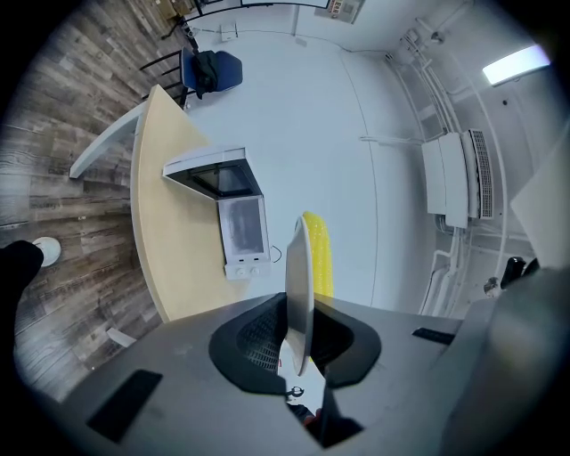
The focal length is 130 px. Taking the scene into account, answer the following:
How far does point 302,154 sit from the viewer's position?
1.123 m

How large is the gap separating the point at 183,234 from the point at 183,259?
74mm

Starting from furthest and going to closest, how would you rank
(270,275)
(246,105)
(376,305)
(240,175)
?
(376,305)
(246,105)
(270,275)
(240,175)

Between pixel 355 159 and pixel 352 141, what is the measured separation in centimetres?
20.2

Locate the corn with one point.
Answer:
(317,254)

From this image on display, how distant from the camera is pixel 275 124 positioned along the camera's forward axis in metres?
1.069

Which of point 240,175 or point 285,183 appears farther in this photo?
point 285,183

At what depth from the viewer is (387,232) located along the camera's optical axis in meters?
1.289

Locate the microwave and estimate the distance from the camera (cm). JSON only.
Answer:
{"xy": [240, 226], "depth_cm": 63.5}

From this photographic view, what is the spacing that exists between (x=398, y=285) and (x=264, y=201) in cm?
199.6

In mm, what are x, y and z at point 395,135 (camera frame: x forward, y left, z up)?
(1160, -1306, 1094)

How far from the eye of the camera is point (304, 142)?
1109mm

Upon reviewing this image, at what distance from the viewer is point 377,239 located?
1.285 m

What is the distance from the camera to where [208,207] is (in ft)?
1.704

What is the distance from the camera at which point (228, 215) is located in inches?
24.61

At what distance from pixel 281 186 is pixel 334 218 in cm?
56.6

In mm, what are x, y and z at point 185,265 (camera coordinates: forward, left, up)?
(334, 299, -116)

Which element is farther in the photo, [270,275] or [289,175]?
[289,175]

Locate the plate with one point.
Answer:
(299,294)

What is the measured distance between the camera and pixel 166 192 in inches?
10.55
